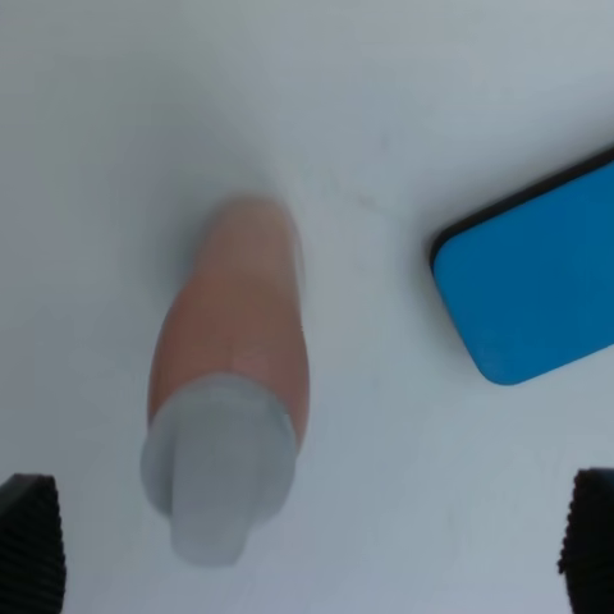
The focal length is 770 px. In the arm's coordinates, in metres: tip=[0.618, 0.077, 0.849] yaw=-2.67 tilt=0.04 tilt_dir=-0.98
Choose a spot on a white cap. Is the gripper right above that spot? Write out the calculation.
White cap: pixel (218, 467)
Going straight down, the gripper lands at: (305, 435)
Error right in the image ≈ -0.015 m
Error up in the image ≈ 0.000 m
Image right, in the arm's axes = (cos(yaw), sin(yaw)) = (cos(-2.67), sin(-2.67)) = (-0.891, -0.454)
Image up, in the arm's axes = (-sin(yaw), cos(yaw)) = (0.454, -0.891)
Move = error right · image right + error up · image up = -0.015 · (-0.891, -0.454) + 0.000 · (0.454, -0.891) = (0.013, 0.007) m
Goal = tip + move = (0.618, 0.077) + (0.013, 0.007) = (0.631, 0.084) m
Distance to move = √(0.013² + 0.007²) = 0.015 m
Lined up (within 0.02 m)? 0.015 < 0.02, so yes
